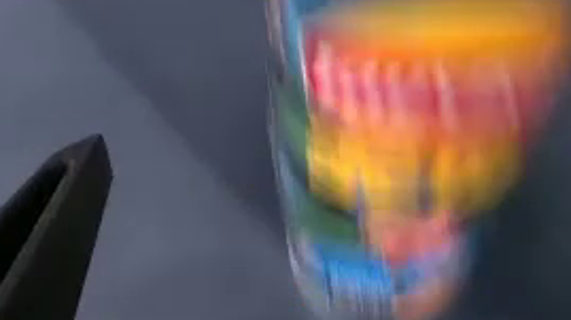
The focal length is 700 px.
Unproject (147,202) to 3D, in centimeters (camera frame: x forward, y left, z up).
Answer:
(26.5, 5.1, -1.6)

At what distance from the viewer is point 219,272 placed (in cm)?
24.9

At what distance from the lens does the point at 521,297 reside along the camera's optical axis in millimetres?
235

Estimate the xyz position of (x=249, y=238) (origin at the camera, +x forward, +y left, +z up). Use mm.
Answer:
(254, 13, -29)

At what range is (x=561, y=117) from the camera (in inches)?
10.49

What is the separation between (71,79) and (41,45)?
2.4cm

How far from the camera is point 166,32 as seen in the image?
0.985 feet

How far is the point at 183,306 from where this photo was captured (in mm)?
245

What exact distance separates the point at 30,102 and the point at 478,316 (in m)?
0.194

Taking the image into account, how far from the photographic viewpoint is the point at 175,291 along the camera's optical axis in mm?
247

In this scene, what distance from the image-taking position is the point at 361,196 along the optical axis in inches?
5.83

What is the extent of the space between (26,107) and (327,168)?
0.607 feet

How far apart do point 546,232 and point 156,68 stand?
0.548 ft

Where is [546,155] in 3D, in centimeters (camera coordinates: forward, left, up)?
(25.9, -9.9, 0.1)

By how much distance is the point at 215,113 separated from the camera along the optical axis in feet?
0.917

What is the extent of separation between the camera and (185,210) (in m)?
0.261
